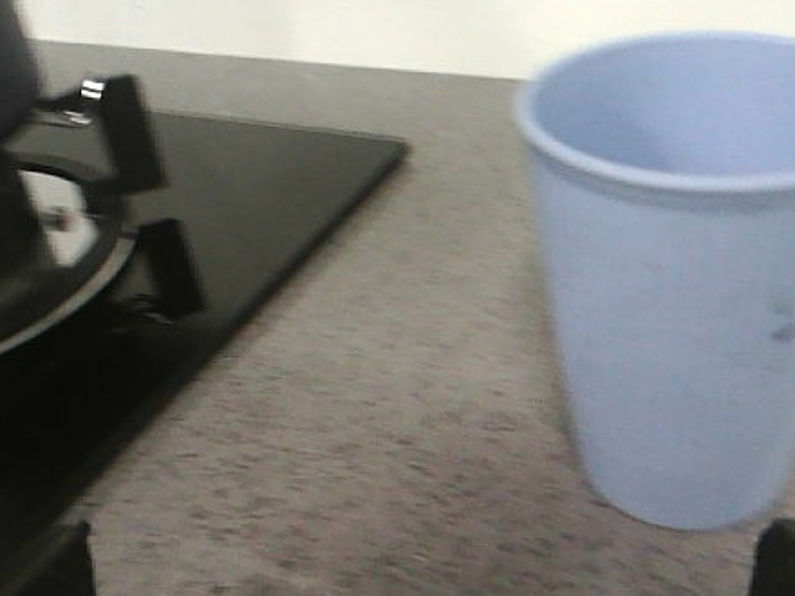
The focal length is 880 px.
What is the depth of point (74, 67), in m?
0.581
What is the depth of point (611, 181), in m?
0.164
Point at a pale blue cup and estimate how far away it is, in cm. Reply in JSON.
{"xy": [653, 221], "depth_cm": 16.5}
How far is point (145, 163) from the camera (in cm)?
37.9
